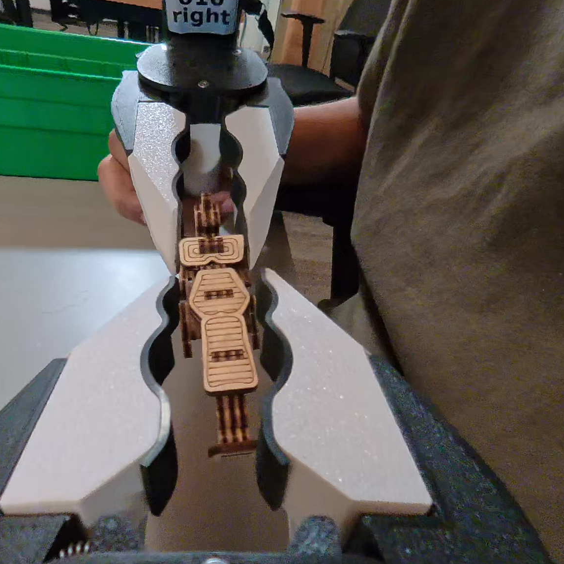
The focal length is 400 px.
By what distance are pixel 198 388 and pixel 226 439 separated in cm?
12.1

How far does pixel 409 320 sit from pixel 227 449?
11.6 cm

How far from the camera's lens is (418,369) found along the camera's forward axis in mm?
181

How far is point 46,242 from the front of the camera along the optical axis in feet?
1.005

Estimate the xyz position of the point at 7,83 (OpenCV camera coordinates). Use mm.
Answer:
(-239, -171, 327)

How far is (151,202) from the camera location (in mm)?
169

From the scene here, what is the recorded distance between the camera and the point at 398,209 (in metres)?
0.231

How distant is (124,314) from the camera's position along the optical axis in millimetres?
103

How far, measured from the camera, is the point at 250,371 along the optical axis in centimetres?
11.0

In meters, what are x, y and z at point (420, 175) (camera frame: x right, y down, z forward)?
(0.069, -0.053, 0.223)

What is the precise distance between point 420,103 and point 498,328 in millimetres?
137

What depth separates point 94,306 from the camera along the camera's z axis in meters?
0.260

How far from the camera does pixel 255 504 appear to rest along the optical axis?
0.181 meters

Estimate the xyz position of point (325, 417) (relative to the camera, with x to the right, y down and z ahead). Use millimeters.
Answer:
(8, 27, 79)

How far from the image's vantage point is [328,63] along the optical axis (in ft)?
8.762

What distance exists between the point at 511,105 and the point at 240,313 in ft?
0.473
